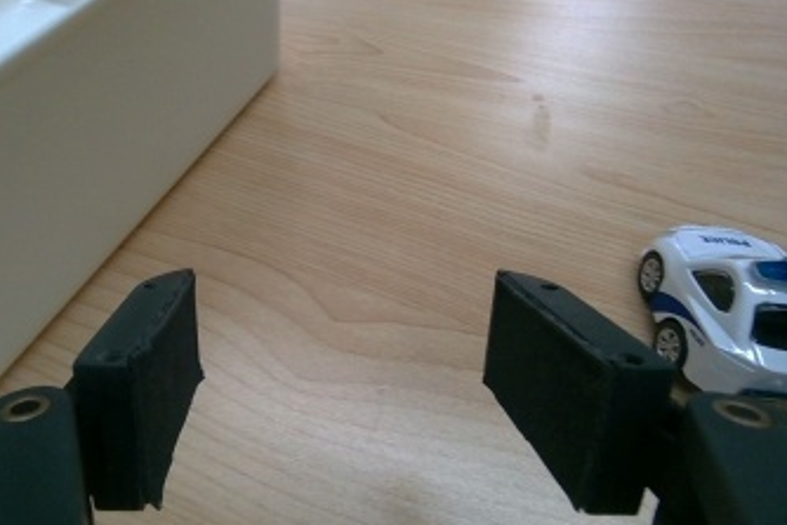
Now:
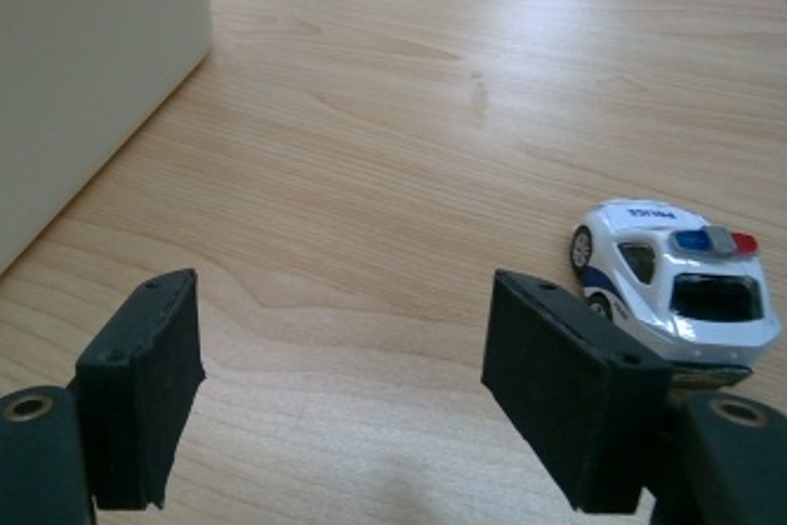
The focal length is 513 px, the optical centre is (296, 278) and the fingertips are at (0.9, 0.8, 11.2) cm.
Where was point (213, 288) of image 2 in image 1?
[285, 301]
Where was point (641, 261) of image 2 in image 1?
[718, 289]
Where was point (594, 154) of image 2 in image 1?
[660, 178]
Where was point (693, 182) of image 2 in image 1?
[765, 209]
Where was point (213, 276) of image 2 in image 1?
[286, 290]
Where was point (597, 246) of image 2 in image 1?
[669, 271]
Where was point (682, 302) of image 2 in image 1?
[762, 331]
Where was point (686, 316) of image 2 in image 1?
[767, 345]
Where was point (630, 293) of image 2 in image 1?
[707, 320]
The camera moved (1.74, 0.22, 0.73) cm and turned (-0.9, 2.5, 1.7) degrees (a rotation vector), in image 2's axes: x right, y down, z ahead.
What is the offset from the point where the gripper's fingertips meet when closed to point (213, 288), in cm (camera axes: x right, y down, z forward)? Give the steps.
Match in image 1: (285, 301)
Lens distortion: small
With the camera's turn undone = (285, 301) rotated by (0.9, -2.5, -1.7) degrees = (263, 294)
Parallax in x = 263 − 213 = 50 px
Pixels from centre = 263 − 296 = -33 px
Depth = (focal length × move right − pixels from centre × move ahead) / parallax = (513 × 1.74 − (-33) × 0.73) / 50 = (892.62 − (-24.09)) / 50 = 916.71 / 50 = 18.3 cm
Right of the camera = (x − centre x) × depth / focal length = (213 − 296) × 18.3 / 513 = -3.0 cm
Down from the camera = (y − centre y) × depth / focal length = (288 − 278) × 18.3 / 513 = 0.4 cm
Offset = (right, down, depth) − fingertips = (-3.0, 0.4, 18.3) − (0.9, 0.8, 11.2) = (-3.9, -0.4, 7.1) cm
Between the fingers? no
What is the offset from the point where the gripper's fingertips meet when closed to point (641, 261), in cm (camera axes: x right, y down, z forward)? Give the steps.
Match in image 1: (718, 289)
Lens distortion: small
With the camera's turn undone = (718, 289) rotated by (0.9, -2.5, -1.7) degrees = (682, 269)
Parallax in x = 682 − 641 = 41 px
Pixels from centre = 682 − 296 = 386 px
Depth = (focal length × move right − pixels from centre × move ahead) / parallax = (513 × 1.74 − 386 × 0.73) / 41 = (892.62 − 281.78) / 41 = 610.84 / 41 = 14.9 cm
Right of the camera = (x − centre x) × depth / focal length = (641 − 296) × 14.9 / 513 = 10.0 cm
Down from the camera = (y − centre y) × depth / focal length = (261 − 278) × 14.9 / 513 = -0.5 cm
Offset = (right, down, depth) − fingertips = (10.0, -0.5, 14.9) − (0.9, 0.8, 11.2) = (9.1, -1.3, 3.7) cm
Between the fingers? no
